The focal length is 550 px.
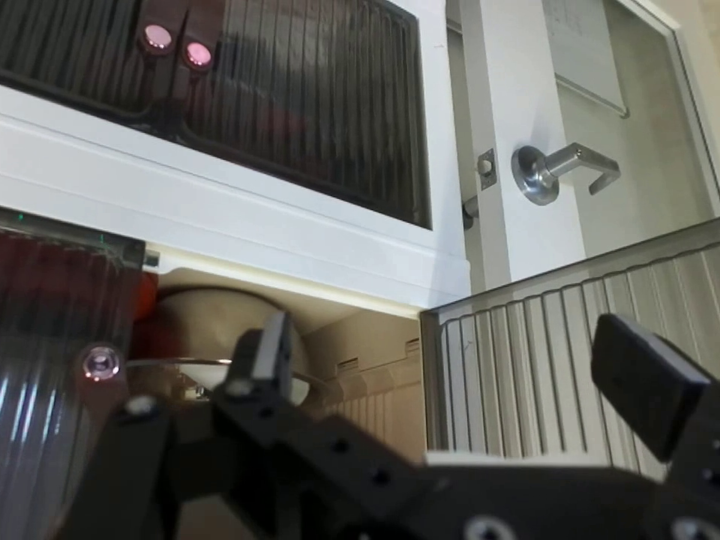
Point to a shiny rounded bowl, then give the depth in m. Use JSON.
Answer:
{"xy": [209, 319], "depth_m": 0.409}

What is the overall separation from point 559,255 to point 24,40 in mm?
759

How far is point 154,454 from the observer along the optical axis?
93 millimetres

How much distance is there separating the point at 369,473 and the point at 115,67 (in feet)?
0.888

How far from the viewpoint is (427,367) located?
14.93 inches

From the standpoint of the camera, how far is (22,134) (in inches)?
9.39

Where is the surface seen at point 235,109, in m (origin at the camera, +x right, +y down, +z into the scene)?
(-0.075, -0.096, 0.327)

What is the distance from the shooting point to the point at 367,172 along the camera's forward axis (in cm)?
38.8

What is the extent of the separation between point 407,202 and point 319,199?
85 millimetres

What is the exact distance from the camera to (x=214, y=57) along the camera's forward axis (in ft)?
1.061

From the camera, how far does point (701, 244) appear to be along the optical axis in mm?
303

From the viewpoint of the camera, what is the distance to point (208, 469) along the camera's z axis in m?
0.111

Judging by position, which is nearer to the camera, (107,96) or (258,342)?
(258,342)

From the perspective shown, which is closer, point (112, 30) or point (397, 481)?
point (397, 481)

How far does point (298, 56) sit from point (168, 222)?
0.568 feet

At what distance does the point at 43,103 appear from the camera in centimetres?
24.9

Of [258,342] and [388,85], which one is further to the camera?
[388,85]

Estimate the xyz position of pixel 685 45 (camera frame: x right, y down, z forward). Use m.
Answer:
(0.904, -0.627, 1.575)
